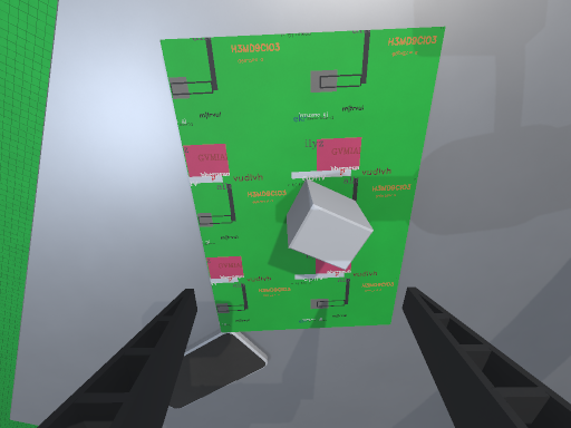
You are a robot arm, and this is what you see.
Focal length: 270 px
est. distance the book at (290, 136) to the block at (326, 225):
6.6cm
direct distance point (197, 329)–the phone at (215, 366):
4.9cm
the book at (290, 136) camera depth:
18.3cm
